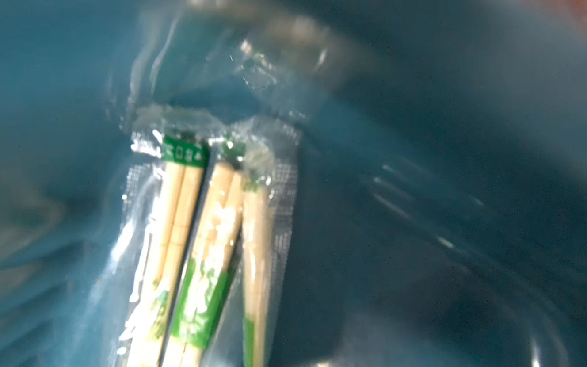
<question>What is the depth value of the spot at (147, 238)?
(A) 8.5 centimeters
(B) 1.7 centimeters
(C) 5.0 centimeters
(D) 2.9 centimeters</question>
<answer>A</answer>
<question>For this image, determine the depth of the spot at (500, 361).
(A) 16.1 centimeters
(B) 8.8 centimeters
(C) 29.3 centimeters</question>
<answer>B</answer>
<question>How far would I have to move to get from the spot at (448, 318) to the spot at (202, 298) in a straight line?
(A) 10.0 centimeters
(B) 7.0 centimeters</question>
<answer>B</answer>
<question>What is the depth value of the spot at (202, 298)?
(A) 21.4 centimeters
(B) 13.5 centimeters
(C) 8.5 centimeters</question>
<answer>C</answer>
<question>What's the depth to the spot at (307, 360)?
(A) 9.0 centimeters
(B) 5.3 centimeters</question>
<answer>A</answer>
